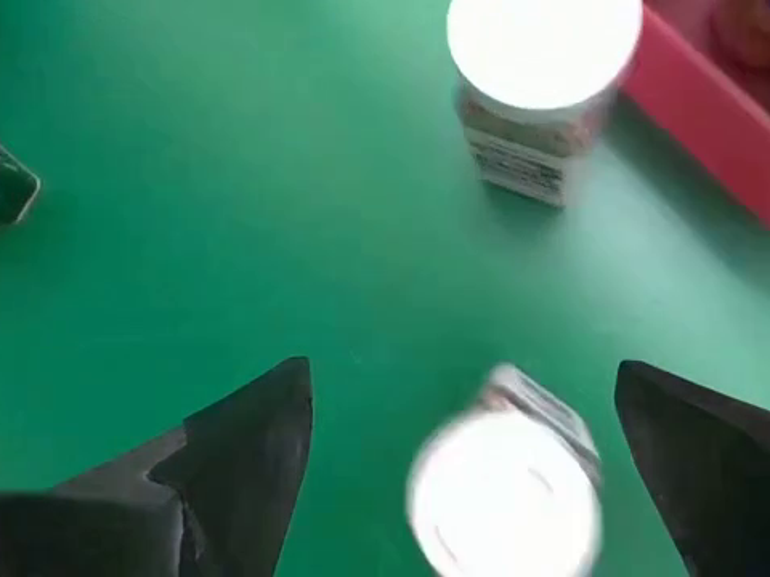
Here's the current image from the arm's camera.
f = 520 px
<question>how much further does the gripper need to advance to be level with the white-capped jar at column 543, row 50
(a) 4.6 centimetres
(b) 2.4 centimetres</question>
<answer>(a)</answer>
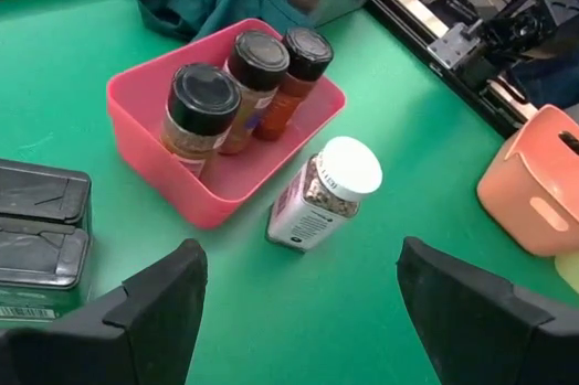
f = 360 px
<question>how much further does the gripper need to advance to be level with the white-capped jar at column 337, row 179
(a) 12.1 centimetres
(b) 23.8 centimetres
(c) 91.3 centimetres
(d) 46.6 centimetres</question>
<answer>(a)</answer>
